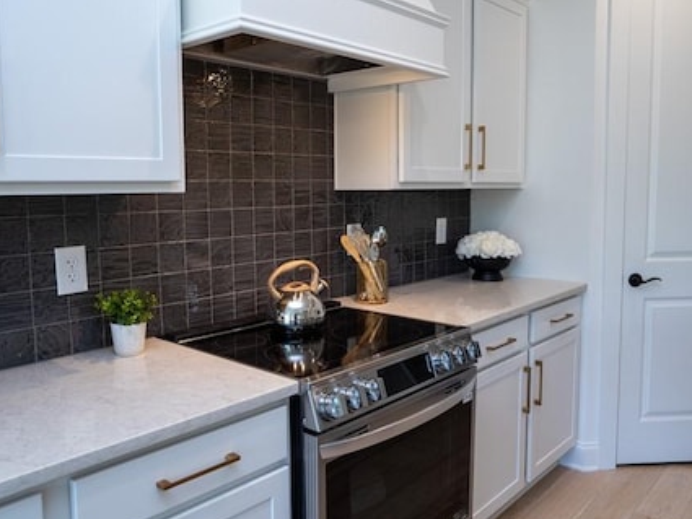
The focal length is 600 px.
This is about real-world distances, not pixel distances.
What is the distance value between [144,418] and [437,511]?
3.42 feet

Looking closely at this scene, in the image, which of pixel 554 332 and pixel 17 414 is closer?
pixel 17 414

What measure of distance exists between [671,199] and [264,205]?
1845 mm

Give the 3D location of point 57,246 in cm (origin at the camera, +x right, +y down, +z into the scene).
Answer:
(-77, -4, 157)

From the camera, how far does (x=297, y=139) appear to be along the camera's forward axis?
218 cm

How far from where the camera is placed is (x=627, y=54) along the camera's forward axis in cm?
261

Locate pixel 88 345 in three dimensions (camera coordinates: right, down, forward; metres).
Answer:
(-0.72, 0.24, 1.66)

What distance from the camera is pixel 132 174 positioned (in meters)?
1.35

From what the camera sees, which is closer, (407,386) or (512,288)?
(407,386)

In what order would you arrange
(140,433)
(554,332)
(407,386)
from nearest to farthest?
(140,433) < (407,386) < (554,332)

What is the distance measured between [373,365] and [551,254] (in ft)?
5.27

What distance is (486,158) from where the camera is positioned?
2607 millimetres

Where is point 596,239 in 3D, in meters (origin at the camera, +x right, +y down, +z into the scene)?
(1.13, -0.09, 2.71)

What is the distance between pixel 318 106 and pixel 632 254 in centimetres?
157

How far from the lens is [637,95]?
264 centimetres

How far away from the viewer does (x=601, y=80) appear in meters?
2.63

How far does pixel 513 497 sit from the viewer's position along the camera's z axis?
7.62 ft

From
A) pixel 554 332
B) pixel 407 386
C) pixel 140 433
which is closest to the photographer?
pixel 140 433

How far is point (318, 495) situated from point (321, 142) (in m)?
1.32

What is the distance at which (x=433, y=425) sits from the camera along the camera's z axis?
1767 mm

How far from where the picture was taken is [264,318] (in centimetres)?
204

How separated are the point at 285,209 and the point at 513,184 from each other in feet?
3.99
